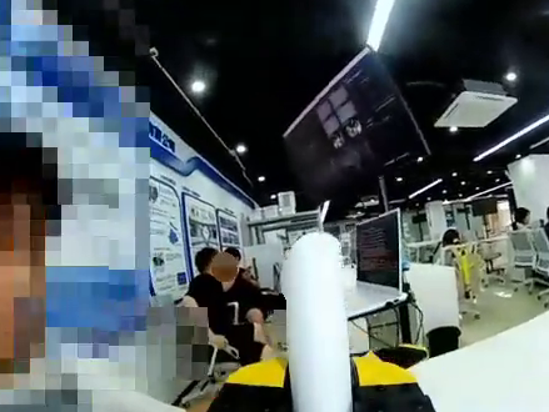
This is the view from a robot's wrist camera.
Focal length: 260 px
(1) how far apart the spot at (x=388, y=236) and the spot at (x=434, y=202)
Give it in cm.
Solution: about 481.6cm
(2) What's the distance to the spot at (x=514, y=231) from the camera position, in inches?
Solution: about 88.0in
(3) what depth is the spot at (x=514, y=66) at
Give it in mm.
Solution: about 1755mm
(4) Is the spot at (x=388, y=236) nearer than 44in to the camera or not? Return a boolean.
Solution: true
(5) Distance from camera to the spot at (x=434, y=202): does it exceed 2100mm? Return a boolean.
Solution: true
